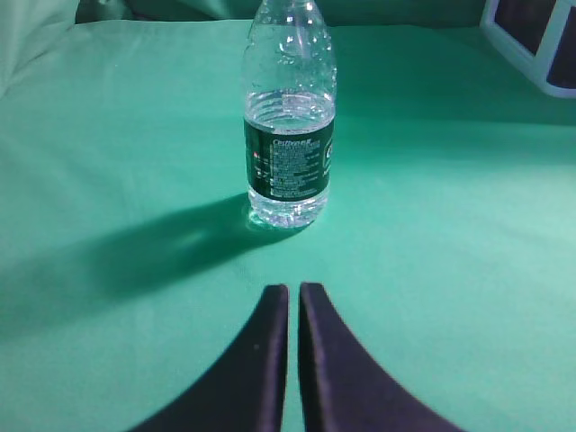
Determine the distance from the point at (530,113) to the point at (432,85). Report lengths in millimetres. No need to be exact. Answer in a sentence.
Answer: The point at (432,85) lies at a distance from the point at (530,113) of about 107 millimetres.
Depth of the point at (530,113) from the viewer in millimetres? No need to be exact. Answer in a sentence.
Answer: From where the picture was taken, the point at (530,113) is about 461 millimetres away.
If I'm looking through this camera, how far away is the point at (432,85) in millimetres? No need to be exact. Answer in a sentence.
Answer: Looking through the camera, the point at (432,85) is about 511 millimetres away.
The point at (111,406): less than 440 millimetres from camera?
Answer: Yep.
